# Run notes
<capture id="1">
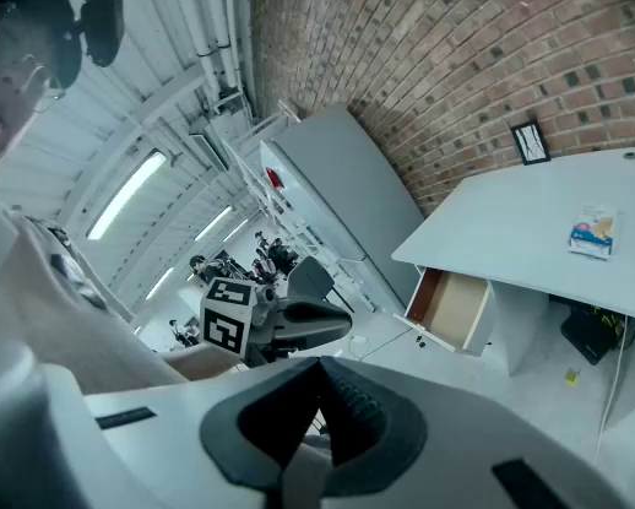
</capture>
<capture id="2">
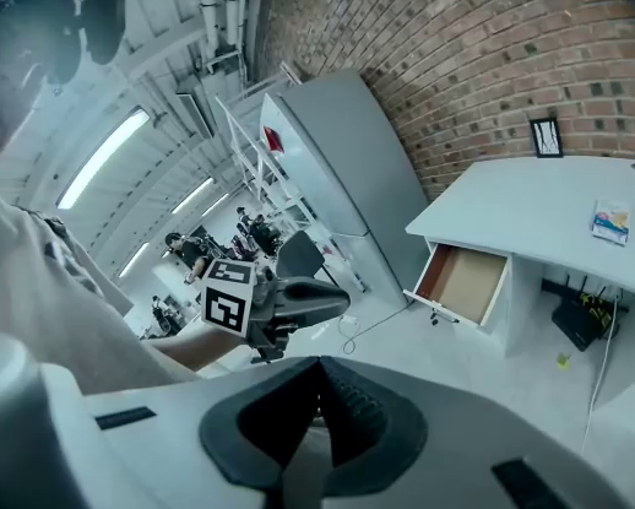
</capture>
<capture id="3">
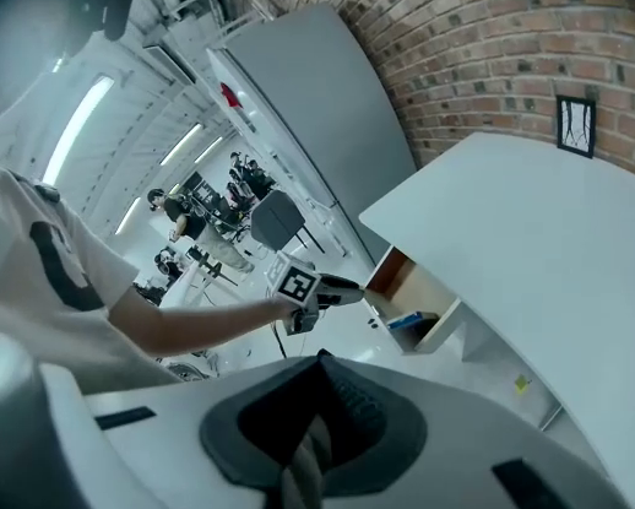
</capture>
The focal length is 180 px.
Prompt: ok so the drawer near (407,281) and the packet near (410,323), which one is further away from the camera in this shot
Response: The drawer.

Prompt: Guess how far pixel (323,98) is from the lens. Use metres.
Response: It's about 0.663 meters away.

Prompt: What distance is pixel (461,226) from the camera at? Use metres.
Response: It's 0.327 meters away.

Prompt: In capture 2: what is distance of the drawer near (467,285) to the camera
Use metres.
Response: Close to 0.574 meters.

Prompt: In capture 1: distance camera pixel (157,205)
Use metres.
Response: Close to 2.718 meters.

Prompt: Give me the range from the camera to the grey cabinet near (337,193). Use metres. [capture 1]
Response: Maybe 1.007 meters.

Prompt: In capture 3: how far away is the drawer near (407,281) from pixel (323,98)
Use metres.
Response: The distance is about 0.813 meters.

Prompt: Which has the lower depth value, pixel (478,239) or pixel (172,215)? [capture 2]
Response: Pretty sure it's pixel (478,239).

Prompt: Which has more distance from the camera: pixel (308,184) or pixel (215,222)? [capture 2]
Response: The more distant is pixel (215,222).

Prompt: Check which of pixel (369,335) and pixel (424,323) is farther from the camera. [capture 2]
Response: Pixel (369,335) is the more distant one.

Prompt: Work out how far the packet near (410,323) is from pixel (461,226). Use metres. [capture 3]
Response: The distance is about 0.263 meters.

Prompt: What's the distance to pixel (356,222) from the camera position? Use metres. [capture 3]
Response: The depth is 0.979 meters.

